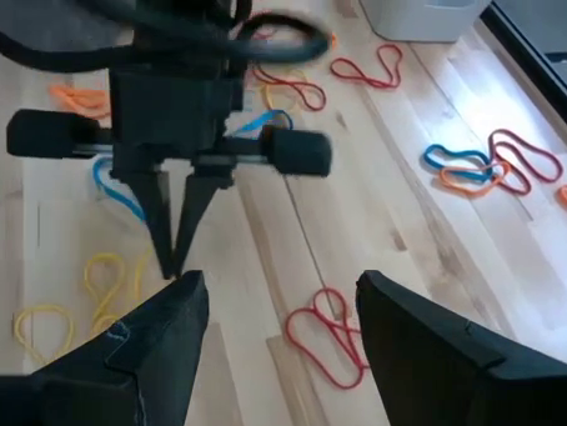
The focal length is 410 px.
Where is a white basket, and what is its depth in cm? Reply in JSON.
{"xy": [425, 20], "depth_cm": 47.9}
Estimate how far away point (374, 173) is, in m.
0.393
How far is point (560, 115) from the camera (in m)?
0.474
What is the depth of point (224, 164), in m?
0.247
